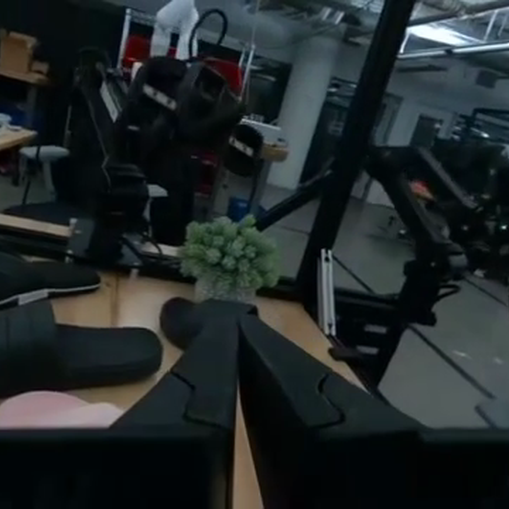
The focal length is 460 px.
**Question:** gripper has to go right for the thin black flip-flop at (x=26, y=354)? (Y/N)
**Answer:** N

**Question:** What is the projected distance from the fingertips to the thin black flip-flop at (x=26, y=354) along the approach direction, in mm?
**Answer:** 268mm

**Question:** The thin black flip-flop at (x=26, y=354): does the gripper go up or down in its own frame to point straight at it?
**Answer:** down

